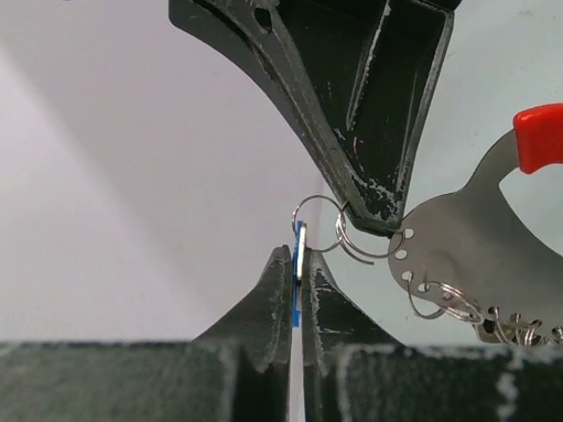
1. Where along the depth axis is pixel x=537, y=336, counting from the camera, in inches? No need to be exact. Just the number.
7
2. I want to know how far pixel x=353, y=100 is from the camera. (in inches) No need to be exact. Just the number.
6
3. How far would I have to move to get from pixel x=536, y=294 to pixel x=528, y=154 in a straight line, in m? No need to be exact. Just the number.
0.06
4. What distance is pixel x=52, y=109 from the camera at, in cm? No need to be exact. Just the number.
69
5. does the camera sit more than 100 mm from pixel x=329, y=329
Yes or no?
No
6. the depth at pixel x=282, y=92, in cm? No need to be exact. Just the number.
17
